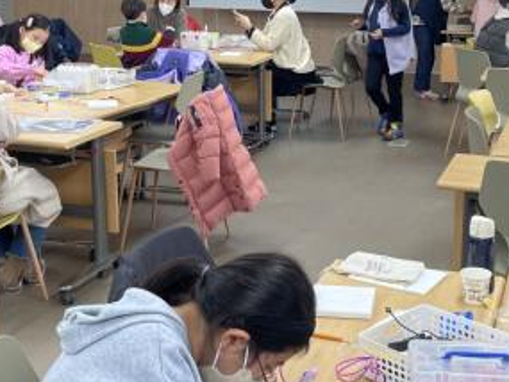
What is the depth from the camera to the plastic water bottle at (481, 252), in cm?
244.7
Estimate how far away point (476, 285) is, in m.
2.123
